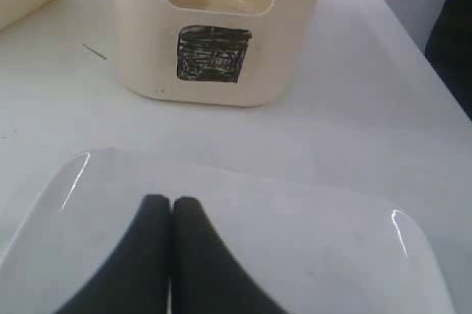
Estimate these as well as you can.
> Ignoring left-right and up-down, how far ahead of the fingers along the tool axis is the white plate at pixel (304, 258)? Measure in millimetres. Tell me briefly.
162 mm along the approach axis.
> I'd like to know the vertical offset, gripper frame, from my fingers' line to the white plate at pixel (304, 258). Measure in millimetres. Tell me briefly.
That's 136 mm down, gripper frame.
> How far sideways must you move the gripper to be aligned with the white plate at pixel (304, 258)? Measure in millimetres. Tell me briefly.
It comes to 88 mm to the right.
